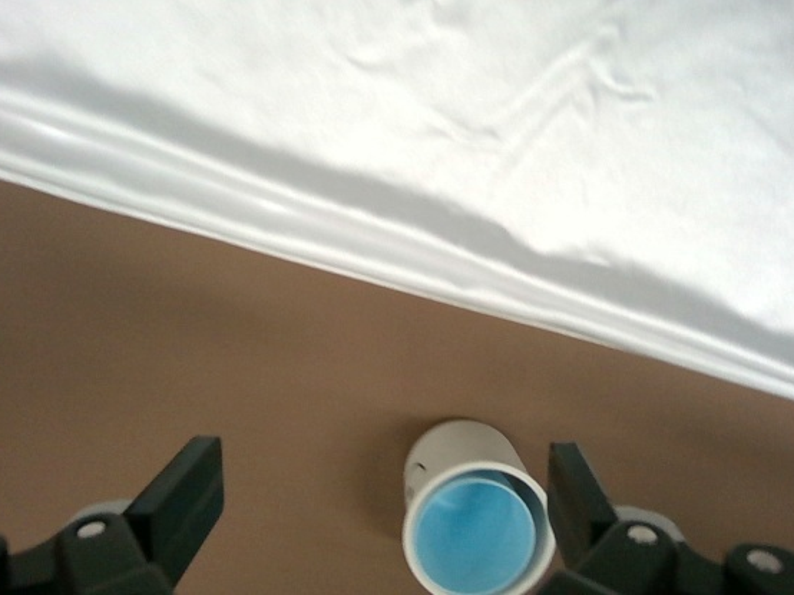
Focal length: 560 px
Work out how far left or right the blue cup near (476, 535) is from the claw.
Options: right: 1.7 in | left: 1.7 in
right: 1.7 in

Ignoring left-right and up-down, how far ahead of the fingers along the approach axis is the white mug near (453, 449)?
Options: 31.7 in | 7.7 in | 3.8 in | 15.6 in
7.7 in

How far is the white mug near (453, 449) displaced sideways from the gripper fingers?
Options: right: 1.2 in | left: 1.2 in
right: 1.2 in

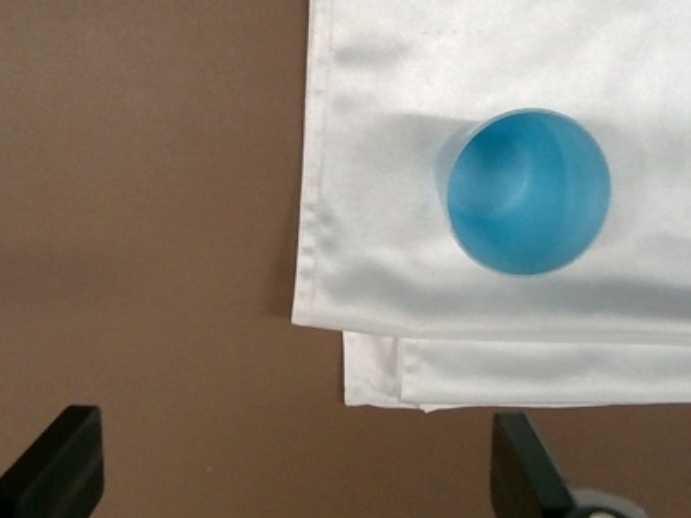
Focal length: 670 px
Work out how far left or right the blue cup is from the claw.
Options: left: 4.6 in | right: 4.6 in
right: 4.6 in

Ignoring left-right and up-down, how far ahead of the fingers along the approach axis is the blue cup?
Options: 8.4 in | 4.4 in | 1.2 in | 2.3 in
8.4 in

